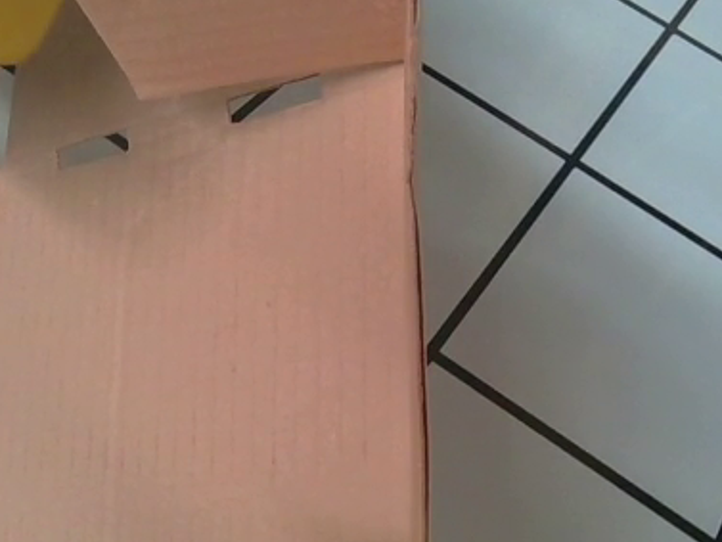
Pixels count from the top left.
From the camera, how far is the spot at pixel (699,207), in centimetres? about 27.4cm
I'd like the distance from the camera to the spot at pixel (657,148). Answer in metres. about 0.287m
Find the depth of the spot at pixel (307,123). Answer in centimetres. about 13.4cm
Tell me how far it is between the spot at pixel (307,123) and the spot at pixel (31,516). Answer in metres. about 0.086m
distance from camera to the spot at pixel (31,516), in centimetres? about 13.7cm
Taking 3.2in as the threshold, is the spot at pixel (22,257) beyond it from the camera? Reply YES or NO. YES
